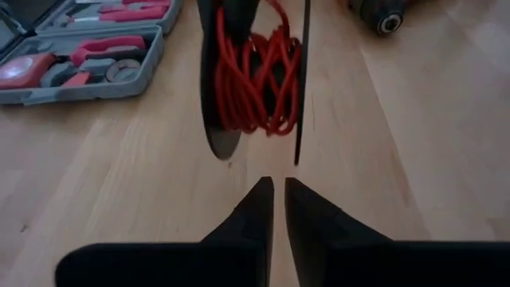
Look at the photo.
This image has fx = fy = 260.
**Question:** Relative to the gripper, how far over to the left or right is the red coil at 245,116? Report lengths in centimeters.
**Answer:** left: 1.5 cm

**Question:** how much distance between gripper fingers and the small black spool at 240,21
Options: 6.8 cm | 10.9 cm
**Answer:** 6.8 cm

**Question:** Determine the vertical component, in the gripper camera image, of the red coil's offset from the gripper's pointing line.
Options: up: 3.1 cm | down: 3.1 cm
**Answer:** up: 3.1 cm

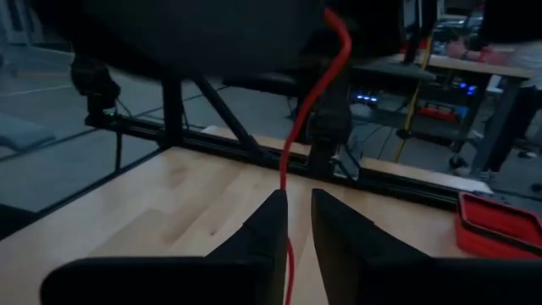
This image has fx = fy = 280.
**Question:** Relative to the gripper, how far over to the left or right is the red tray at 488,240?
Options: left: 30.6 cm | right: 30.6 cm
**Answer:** right: 30.6 cm

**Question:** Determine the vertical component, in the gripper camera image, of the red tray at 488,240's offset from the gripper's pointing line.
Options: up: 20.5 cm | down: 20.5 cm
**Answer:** down: 20.5 cm

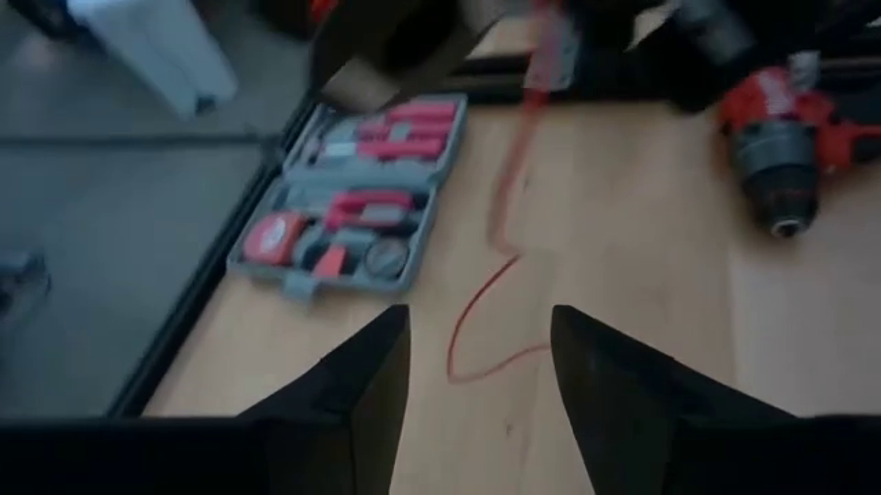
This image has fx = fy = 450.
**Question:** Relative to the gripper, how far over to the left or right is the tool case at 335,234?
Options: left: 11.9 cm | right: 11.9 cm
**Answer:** left: 11.9 cm

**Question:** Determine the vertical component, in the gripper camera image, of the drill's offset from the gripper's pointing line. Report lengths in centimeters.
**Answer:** up: 1.8 cm

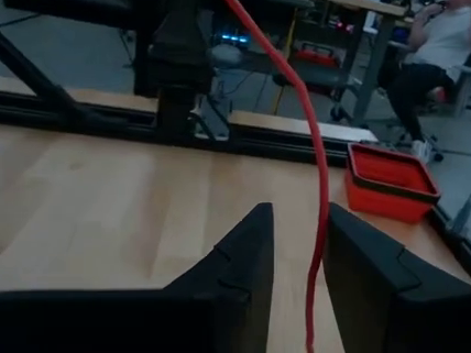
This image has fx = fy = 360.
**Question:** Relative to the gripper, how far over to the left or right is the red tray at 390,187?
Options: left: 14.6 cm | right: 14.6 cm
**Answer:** right: 14.6 cm

